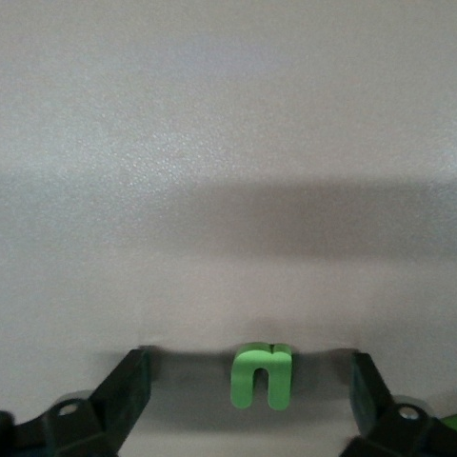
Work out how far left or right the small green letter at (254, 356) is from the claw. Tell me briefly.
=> About 0.3cm to the right.
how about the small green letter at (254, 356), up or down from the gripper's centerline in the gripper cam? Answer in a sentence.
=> Shift up, then it points at the small green letter at (254, 356).
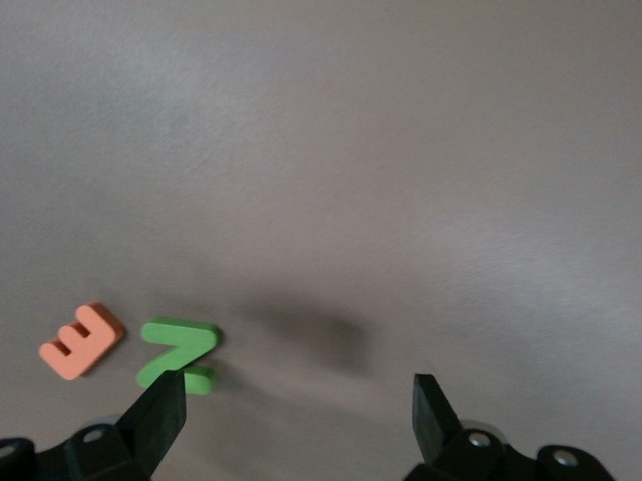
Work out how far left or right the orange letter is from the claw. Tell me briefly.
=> About 9.3cm to the left.
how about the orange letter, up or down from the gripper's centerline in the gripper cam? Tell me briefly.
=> Shift up, then it points at the orange letter.
